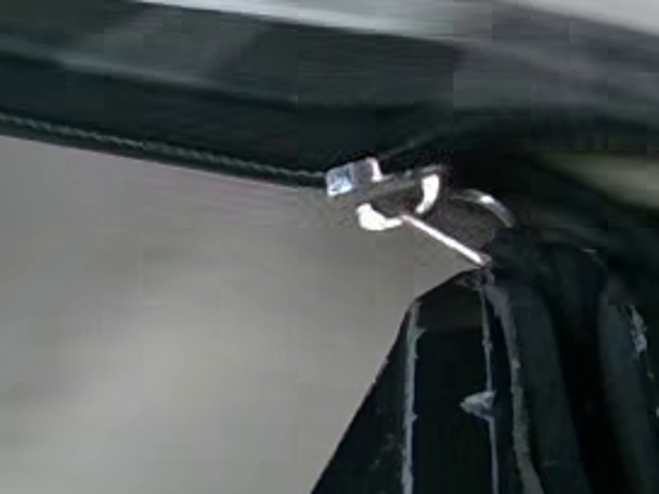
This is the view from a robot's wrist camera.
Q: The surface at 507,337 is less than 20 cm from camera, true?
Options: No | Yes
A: Yes
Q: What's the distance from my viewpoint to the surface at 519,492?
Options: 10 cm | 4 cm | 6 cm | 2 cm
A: 6 cm
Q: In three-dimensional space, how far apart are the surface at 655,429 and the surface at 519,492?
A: 1 cm.
